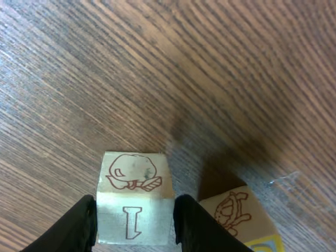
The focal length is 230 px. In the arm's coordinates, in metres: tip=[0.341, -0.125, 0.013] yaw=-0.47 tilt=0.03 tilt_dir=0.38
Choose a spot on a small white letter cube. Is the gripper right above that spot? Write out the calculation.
Small white letter cube: pixel (133, 188)
Going straight down, the gripper lands at: (137, 207)
Offset right in the picture ≈ -0.001 m
Offset up in the picture ≈ 0.012 m
Picture right, in the arm's axes = (cos(yaw), sin(yaw)) = (cos(-0.47), sin(-0.47)) = (0.892, -0.453)
Picture up, in the arm's axes = (-sin(yaw), cos(yaw)) = (0.453, 0.892)
Move = offset right × picture right + offset up × picture up = -0.001 × (0.892, -0.453) + 0.012 × (0.453, 0.892) = (0.005, 0.011) m
Target = tip + move = (0.341, -0.125) + (0.005, 0.011) = (0.346, -0.114) m
Distance to move = √(0.005² + 0.011²) = 0.012 m
Lined up (within 0.02 m)? 0.012 < 0.02, so yes
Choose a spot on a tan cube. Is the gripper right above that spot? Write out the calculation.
Tan cube: pixel (233, 213)
Going straight down, the gripper lands at: (137, 207)
Offset right in the picture ≈ 0.047 m
Offset up in the picture ≈ -0.014 m
Picture right, in the arm's axes = (cos(yaw), sin(yaw)) = (cos(-0.47), sin(-0.47)) = (0.892, -0.453)
Picture up, in the arm's axes = (-sin(yaw), cos(yaw)) = (0.453, 0.892)
Move = offset right × picture right + offset up × picture up = 0.047 × (0.892, -0.453) + (-0.014) × (0.453, 0.892) = (0.036, -0.034) m
Target = tip + move = (0.341, -0.125) + (0.036, -0.034) = (0.377, -0.159) m
Distance to move = √(0.036² + (-0.034)²) = 0.050 m
Lined up (within 0.02 m)? 0.050 ≥ 0.02, so no
